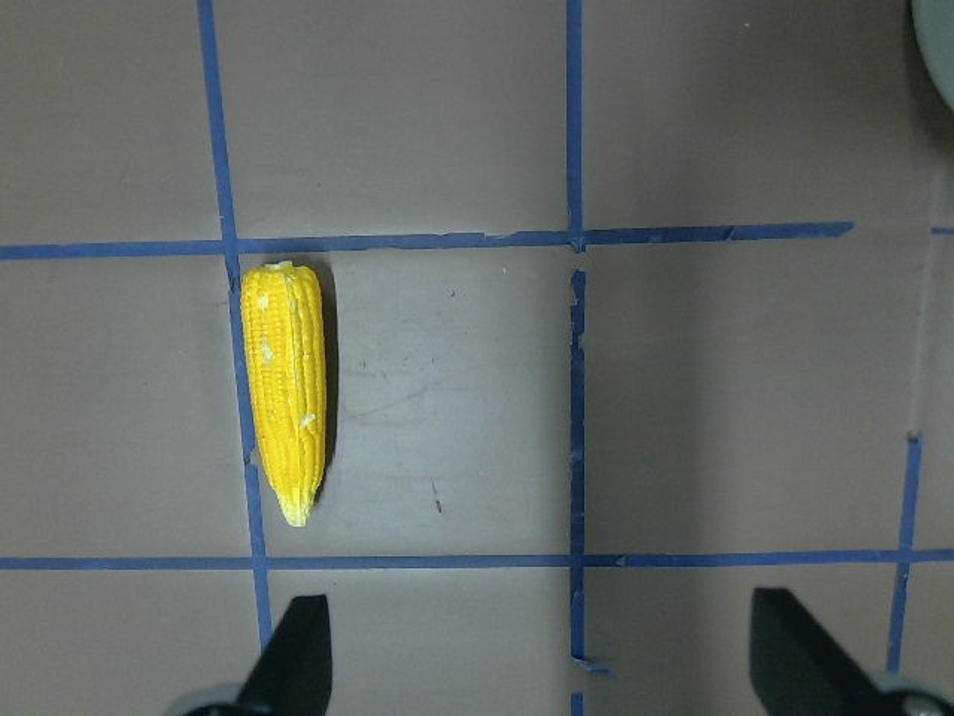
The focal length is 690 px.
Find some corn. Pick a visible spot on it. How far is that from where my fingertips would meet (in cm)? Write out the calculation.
Where the fingertips would meet: pixel (534, 608), depth ≈ 16.0 cm
Corn: pixel (283, 328), depth ≈ 44.3 cm
Forward = object depth - fingertip depth = 44.3 - 16.0 = 28.3 cm
Right of the fingertips ≈ -13.9 cm
Down from the fingertips ≈ -7.8 cm
Distance = √(forward² + right² + down²) = √(28.3² + (-13.9)² + (-7.8)²) = 32.5 cm
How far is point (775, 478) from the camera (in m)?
0.500
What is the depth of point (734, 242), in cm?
46.7
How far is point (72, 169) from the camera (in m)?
0.471
